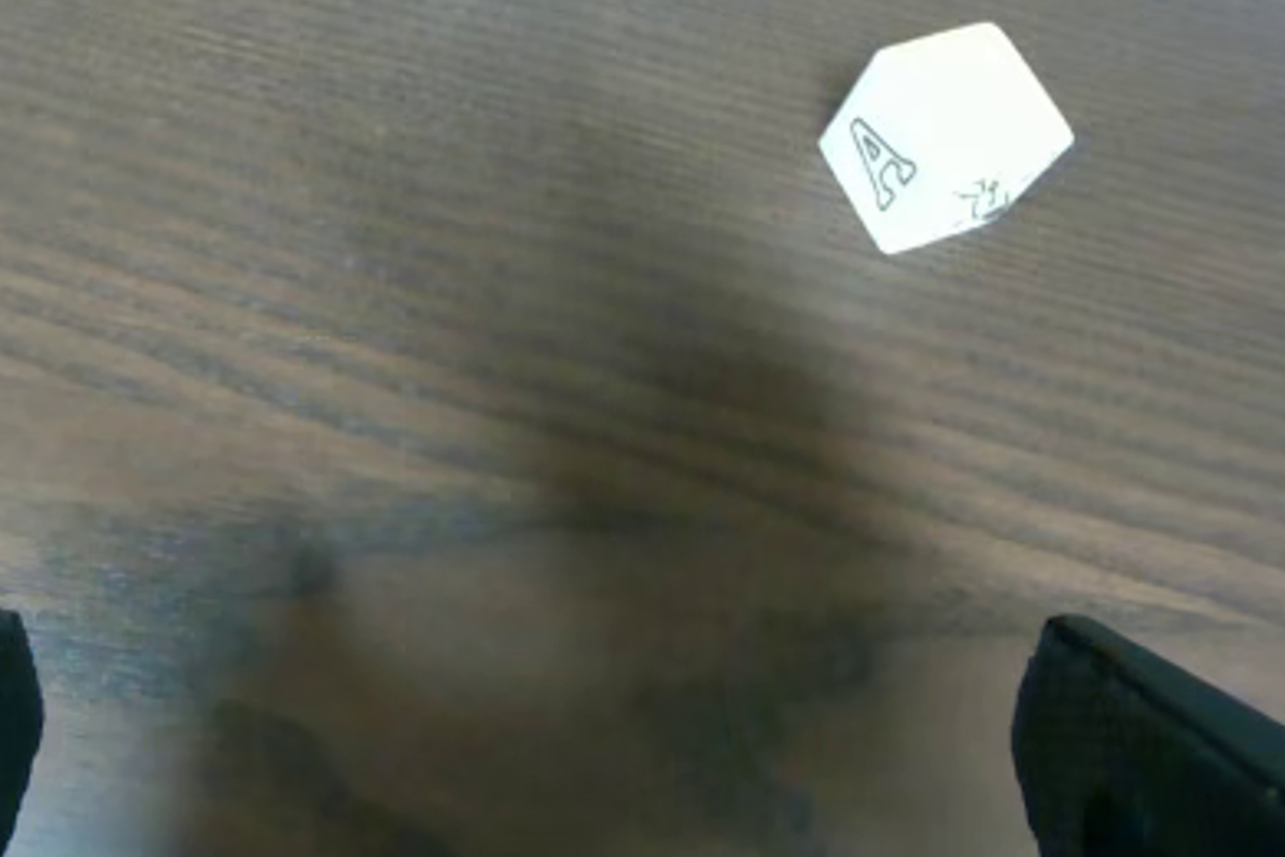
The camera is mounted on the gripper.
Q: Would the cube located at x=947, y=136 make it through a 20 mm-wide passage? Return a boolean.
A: False
